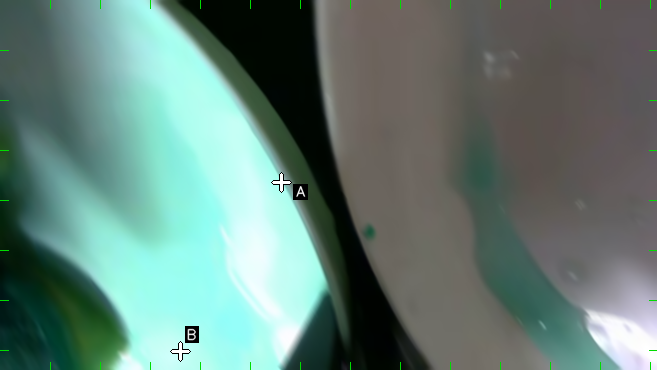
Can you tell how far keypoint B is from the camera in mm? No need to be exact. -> Roughly 135 mm.
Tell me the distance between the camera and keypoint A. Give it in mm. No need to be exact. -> Roughly 90 mm.
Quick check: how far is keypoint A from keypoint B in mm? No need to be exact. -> Roughly 82 mm.
